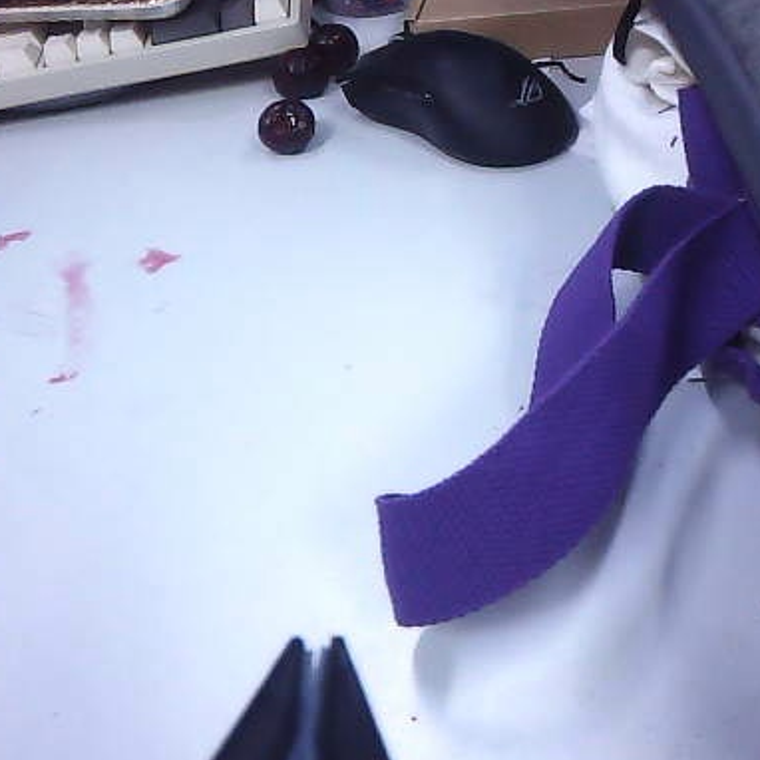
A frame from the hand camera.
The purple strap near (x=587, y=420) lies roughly 136 mm from the fingertips.
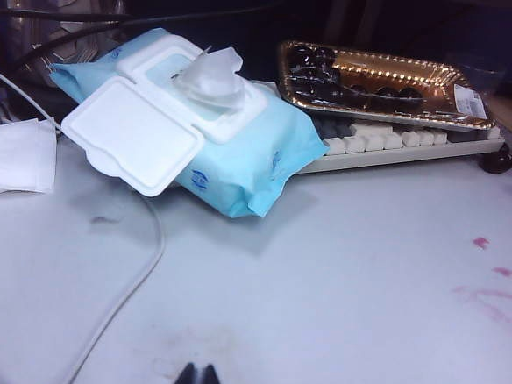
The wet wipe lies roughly 295 mm from the fingertips.
